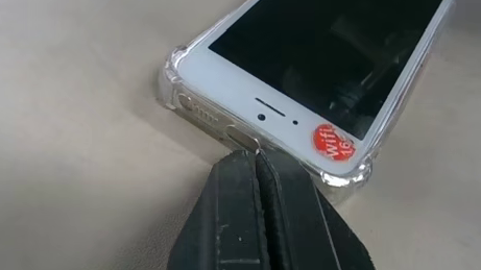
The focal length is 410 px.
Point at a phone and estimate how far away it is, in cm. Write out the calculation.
Pixel: (306, 73)
Edges: (239, 7), (409, 90)
Apparent size = √((409 − 239)² + (90 − 7)²) = 189 px
Actual size ≈ 5.9 cm
Distance from the camera = focal length × actual size / apparent size = 410 × 5.9 / 189 = 12.8 cm
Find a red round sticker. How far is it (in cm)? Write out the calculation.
Pixel: (330, 142)
Edges: (315, 130), (348, 158)
Apparent size = √((348 − 315)² + (158 − 130)²) = 43 px
Actual size ≈ 1.1 cm
Distance from the camera = focal length × actual size / apparent size = 410 × 1.1 / 43 = 10.5 cm
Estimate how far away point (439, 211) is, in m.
0.115
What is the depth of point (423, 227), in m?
0.111
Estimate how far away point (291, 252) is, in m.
0.061
